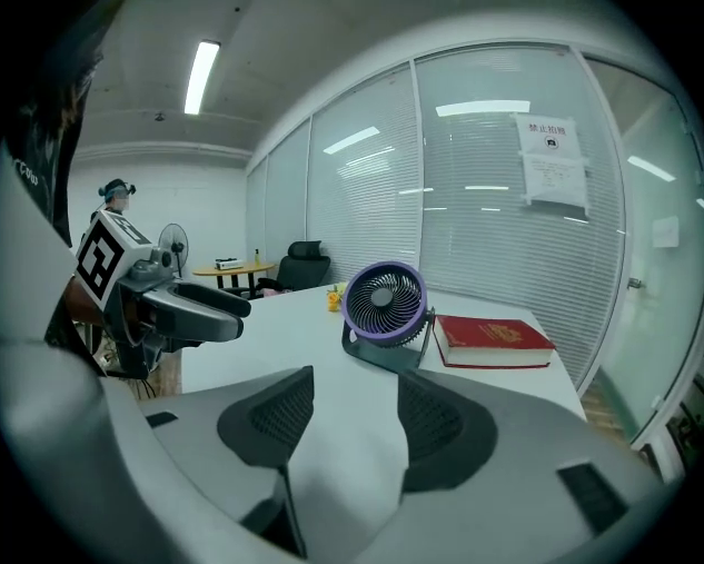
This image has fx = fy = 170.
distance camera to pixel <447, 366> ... 287 mm
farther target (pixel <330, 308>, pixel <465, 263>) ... Pixel <465, 263>
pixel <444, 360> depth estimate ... 302 mm
